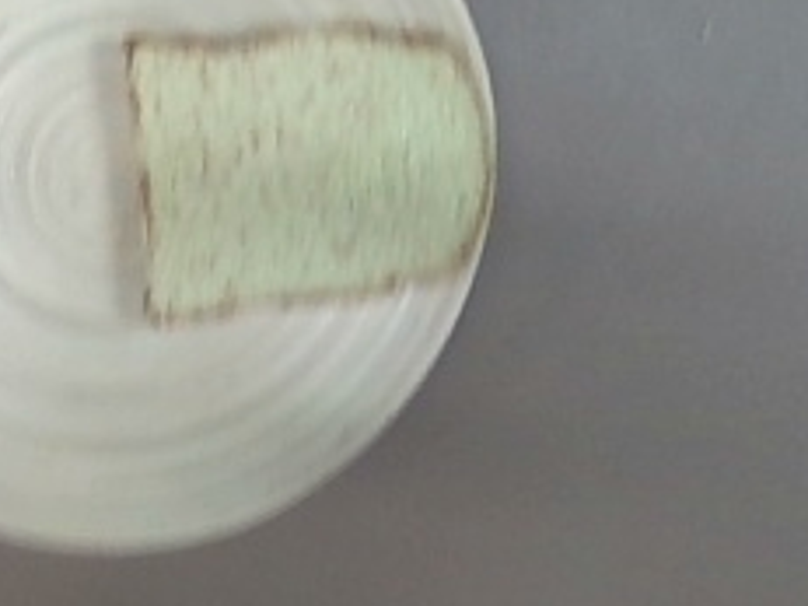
From the image, the width of the bread located at (316,159) is estimated at 0.139 metres.
In camera coordinates, the bread located at (316,159) has a depth of 0.542 metres.
